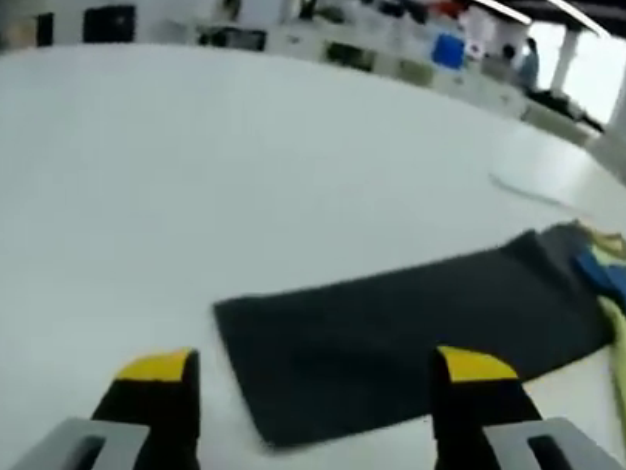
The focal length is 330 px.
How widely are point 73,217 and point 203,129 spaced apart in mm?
196

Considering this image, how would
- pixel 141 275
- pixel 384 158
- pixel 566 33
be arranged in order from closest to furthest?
pixel 141 275 → pixel 384 158 → pixel 566 33

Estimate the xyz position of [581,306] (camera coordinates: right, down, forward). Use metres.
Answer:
(0.239, 0.069, 0.215)

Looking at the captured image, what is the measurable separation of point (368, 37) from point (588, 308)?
2.16m

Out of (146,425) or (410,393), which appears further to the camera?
(410,393)

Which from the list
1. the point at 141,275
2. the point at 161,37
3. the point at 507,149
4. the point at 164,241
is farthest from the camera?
the point at 161,37

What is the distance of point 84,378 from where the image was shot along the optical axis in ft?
0.39

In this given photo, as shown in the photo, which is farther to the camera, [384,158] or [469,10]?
[469,10]

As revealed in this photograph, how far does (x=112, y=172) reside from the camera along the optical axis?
0.25m

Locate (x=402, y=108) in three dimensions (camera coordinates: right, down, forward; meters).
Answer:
(0.175, -0.243, 0.589)

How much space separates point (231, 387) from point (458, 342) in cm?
13.3

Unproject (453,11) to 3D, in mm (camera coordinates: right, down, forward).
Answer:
(2583, -4015, 4553)

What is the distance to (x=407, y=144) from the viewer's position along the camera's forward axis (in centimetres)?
43.1

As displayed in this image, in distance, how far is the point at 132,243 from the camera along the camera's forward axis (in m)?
0.20

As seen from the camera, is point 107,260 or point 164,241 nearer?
point 107,260

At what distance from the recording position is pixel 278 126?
1.298 ft

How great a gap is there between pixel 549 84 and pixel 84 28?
20.874 feet

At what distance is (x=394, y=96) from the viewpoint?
67.1cm

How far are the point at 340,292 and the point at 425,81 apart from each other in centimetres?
232.9

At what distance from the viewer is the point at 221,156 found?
309 millimetres

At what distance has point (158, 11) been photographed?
5.953 ft

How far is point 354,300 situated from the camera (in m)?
0.20

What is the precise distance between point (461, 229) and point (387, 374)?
0.587ft
